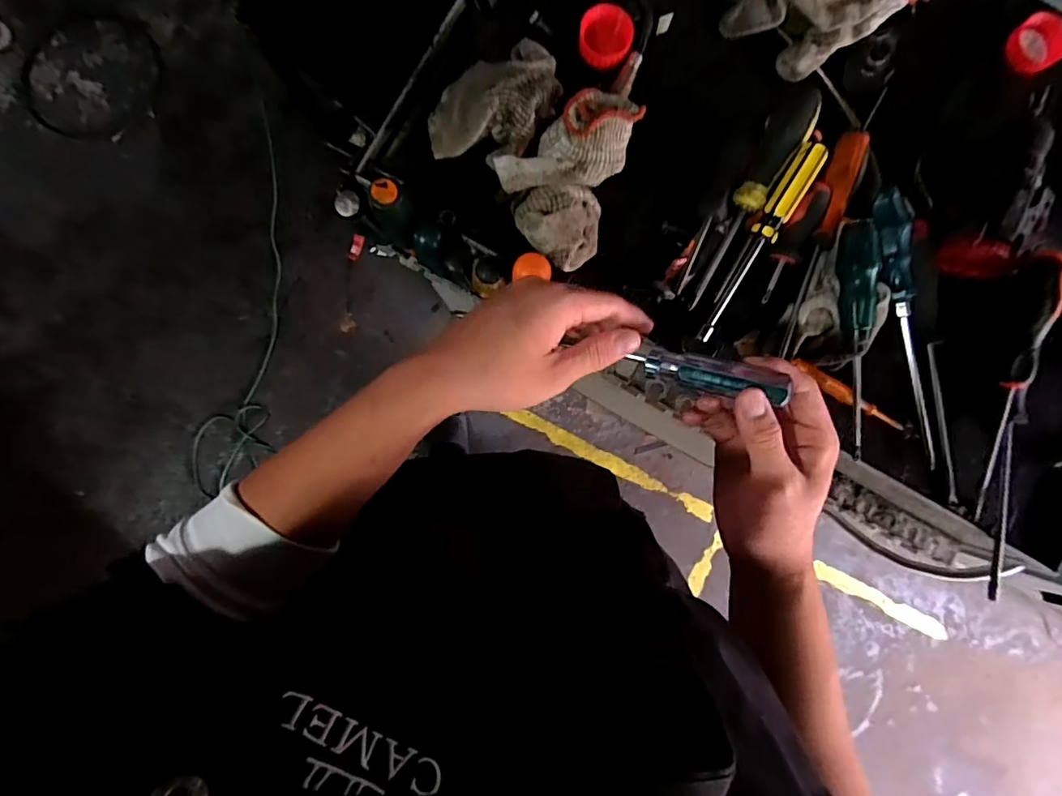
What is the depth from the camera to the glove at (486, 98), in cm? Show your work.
Opposite edges: (526, 38), (441, 160)
Real span across the view: about 11.7 cm
Span in the image = sqrt((526 - 441)^2 + (160 - 38)^2) = 149 px
Focal length: about 520 px
Depth = focal length * real span / span in the image = 520 * 11.7 / 149 = 40.8 cm
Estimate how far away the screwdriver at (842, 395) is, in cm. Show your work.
Opposite edges: (795, 365), (903, 431)
Real span across the view: about 11.0 cm
Span in the image = sqrt((903 - 795)^2 + (431 - 365)^2) = 127 px
Depth = focal length * real span / span in the image = 520 * 11.0 / 127 = 45.0 cm
